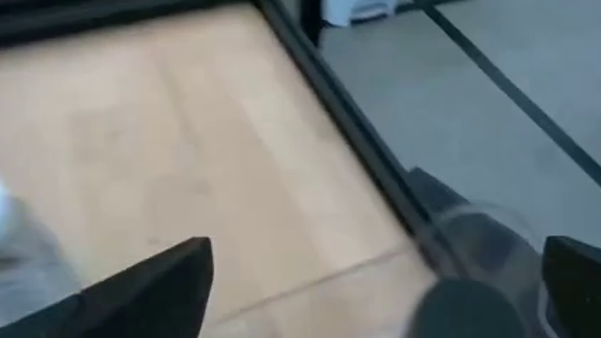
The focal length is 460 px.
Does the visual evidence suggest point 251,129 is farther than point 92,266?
Yes

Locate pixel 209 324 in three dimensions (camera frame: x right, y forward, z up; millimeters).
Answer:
(-56, 289, -97)

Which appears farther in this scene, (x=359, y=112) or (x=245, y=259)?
(x=359, y=112)

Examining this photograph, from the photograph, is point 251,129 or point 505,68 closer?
point 251,129

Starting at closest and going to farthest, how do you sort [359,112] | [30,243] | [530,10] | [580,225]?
[30,243] → [359,112] → [580,225] → [530,10]

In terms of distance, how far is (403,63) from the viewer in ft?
5.809

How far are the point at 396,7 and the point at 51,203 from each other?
1.925 meters

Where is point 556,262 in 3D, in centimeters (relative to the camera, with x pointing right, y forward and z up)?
(5.7, 9.8, -2.1)

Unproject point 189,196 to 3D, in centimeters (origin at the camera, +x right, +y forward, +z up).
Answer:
(-8.2, 34.9, -2.1)

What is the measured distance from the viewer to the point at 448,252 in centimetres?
30.4

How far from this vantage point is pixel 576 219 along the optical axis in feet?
4.347

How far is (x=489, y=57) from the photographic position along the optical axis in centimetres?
181.5

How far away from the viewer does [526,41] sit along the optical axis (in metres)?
1.895

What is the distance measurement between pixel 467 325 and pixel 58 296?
0.726ft

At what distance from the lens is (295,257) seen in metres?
0.318

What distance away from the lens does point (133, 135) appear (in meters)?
0.387

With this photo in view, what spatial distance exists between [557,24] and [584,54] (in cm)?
21.5

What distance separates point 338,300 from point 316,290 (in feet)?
0.051

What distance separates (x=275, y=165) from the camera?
36.9cm

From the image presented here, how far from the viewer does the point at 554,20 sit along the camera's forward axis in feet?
6.579

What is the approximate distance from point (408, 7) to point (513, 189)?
1018 mm

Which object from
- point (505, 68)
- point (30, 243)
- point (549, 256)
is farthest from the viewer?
point (505, 68)

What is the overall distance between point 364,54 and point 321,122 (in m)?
1.474
